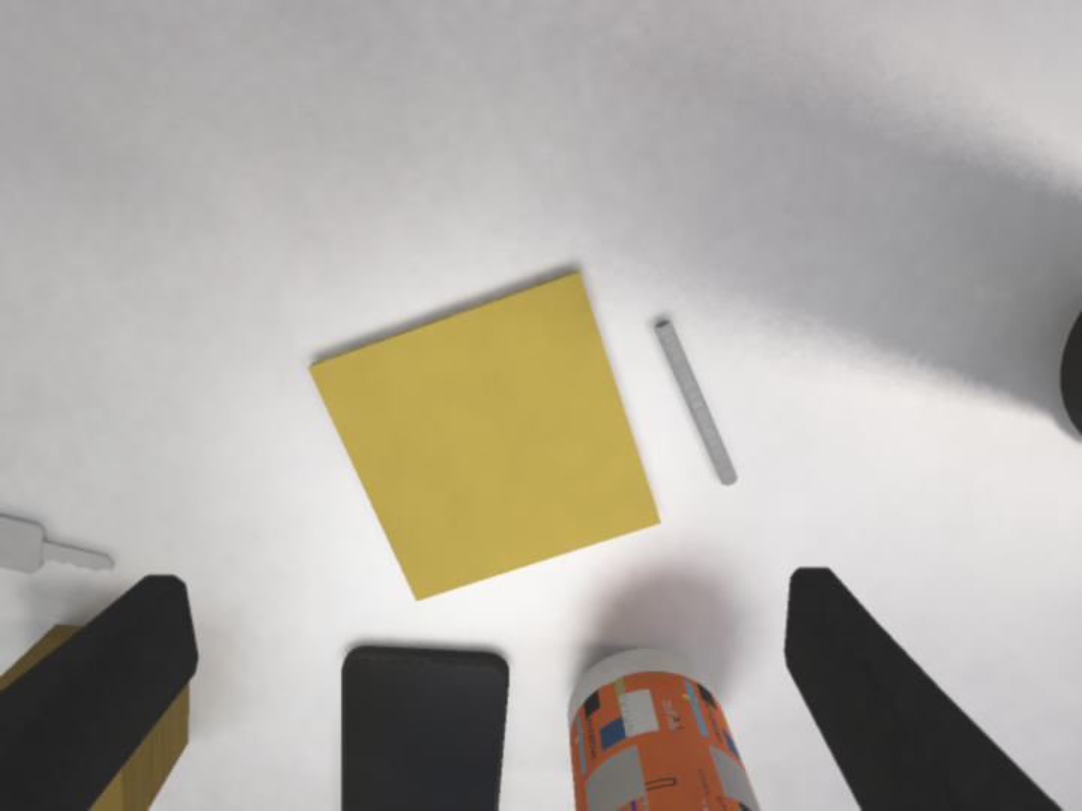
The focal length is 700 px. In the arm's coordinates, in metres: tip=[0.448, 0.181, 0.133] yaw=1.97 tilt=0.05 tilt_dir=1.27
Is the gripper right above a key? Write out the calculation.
Key: at (35, 548)
Spot straight below the gripper: (508, 344)
Gap right in the picture: about -0.193 m
Gap up in the picture: about -0.080 m
Picture right, in the arm's axes = (cos(yaw), sin(yaw)) = (cos(1.97), sin(1.97)) = (-0.389, 0.921)
Picture up, in the arm's axes = (-sin(yaw), cos(yaw)) = (-0.921, -0.389)
Move = gap right * picture right + gap up * picture up = -0.193 * (-0.389, 0.921) + (-0.080) * (-0.921, -0.389) = (0.149, -0.147) m
Goal = tip + move = (0.448, 0.181) + (0.149, -0.147) = (0.597, 0.034) m
Length of the move = sqrt(0.149^2 + (-0.147)^2) = 0.209 m
Lined up (within 0.02 m)? 0.209 >= 0.02, so no
